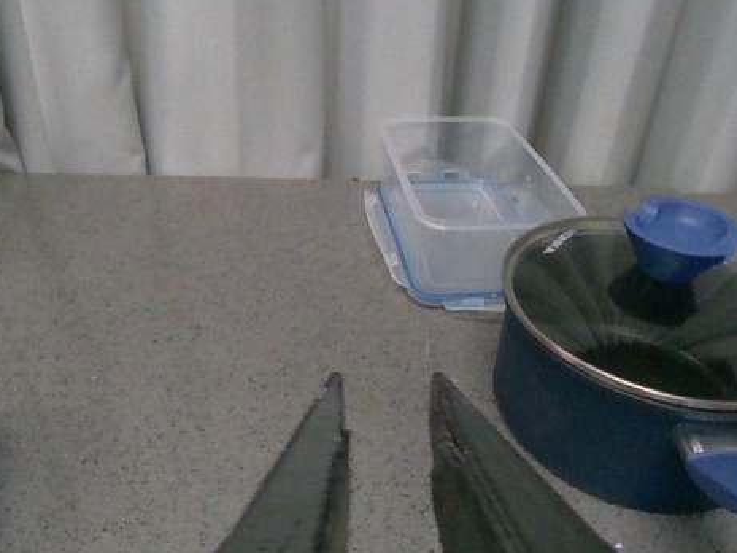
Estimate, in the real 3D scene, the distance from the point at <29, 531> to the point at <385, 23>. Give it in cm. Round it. Just about 51 cm.
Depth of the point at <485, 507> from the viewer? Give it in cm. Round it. Estimated at 7 cm.
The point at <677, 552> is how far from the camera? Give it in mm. Estimated at 349 mm.
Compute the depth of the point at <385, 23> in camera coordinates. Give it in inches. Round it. I'd estimate 24 in.
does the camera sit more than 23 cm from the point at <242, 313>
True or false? true
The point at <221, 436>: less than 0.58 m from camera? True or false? true
